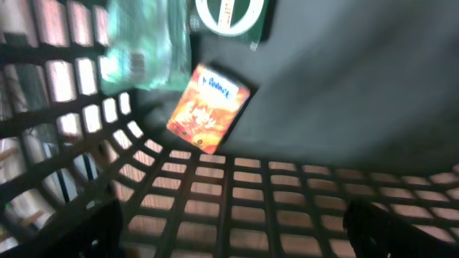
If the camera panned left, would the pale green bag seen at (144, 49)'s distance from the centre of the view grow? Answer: no
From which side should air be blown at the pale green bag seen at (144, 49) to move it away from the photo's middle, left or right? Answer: right
